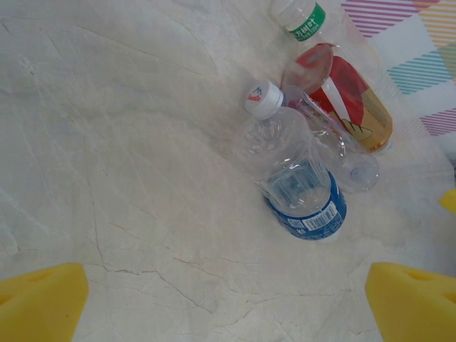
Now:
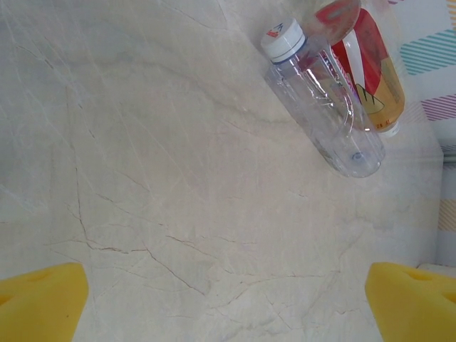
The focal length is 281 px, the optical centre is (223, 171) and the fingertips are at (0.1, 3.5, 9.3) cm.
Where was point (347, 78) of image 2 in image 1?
[330, 117]
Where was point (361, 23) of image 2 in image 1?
[336, 68]
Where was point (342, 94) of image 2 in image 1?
[329, 129]
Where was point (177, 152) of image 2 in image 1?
[179, 183]
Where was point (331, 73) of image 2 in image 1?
[314, 112]
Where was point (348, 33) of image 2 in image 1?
[325, 80]
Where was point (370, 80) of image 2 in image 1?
[354, 113]
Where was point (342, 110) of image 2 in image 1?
[332, 141]
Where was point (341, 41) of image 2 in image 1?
[320, 88]
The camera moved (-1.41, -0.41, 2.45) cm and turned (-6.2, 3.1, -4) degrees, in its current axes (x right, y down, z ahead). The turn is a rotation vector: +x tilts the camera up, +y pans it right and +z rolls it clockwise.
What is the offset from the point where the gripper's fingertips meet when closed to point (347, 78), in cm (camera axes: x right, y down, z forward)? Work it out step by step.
Same point in image 1: (330, 117)
Lens distortion: small
With the camera's turn undone = (330, 117) rotated by (6.2, -3.1, 4) degrees = (320, 93)
Parallax in x = 320 - 347 = -27 px
Pixels from centre = 320 - 223 = 97 px
Depth = (focal length * move right - pixels from centre * move ahead) / parallax = (281 * (-1.41) - 97 * 2.45) / (-27) = (-396.21 - 237.65) / (-27) = -633.86 / (-27) = 23.5 cm
Right of the camera = (x - centre x) * depth / focal length = (347 - 223) * 23.5 / 281 = 10.4 cm
Down from the camera = (y - centre y) * depth / focal length = (78 - 171) * 23.5 / 281 = -7.8 cm
Offset = (right, down, depth) - fingertips = (10.4, -7.8, 23.5) - (0.1, 3.5, 9.3) = (10.3, -11.3, 14.2) cm
Would the fingertips close on that exact spot? no
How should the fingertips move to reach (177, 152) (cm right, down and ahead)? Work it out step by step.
Same point in image 1: (179, 183)
Lens distortion: small
With the camera's turn undone = (179, 183) rotated by (6.2, -3.1, 4) degrees = (164, 149)
Parallax in x = 164 - 177 = -13 px
Pixels from centre = 164 - 223 = -59 px
Depth = (focal length * move right - pixels from centre * move ahead) / parallax = (281 * (-1.41) - (-59) * 2.45) / (-13) = (-396.21 - (-144.55)) / (-13) = -251.66 / (-13) = 19.4 cm
Right of the camera = (x - centre x) * depth / focal length = (177 - 223) * 19.4 / 281 = -3.2 cm
Down from the camera = (y - centre y) * depth / focal length = (152 - 171) * 19.4 / 281 = -1.3 cm
Offset = (right, down, depth) - fingertips = (-3.2, -1.3, 19.4) - (0.1, 3.5, 9.3) = (-3.3, -4.8, 10.1) cm
Would the fingertips close on that exact spot? no
